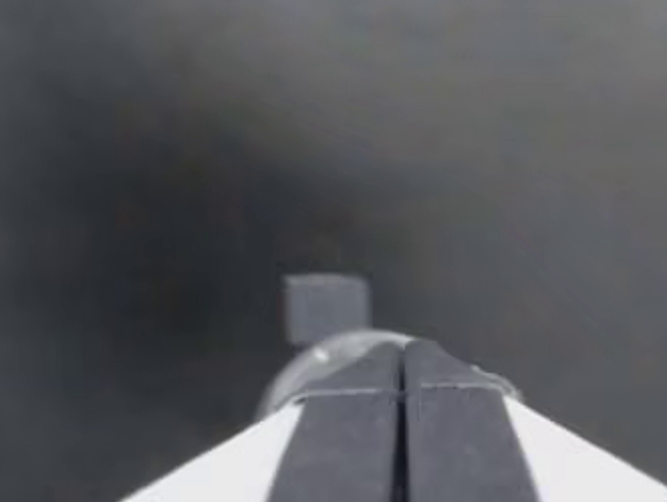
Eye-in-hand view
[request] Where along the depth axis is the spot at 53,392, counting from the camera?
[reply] 26 cm
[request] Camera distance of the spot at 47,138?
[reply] 30 cm
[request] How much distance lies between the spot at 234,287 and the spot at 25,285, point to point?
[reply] 4 cm
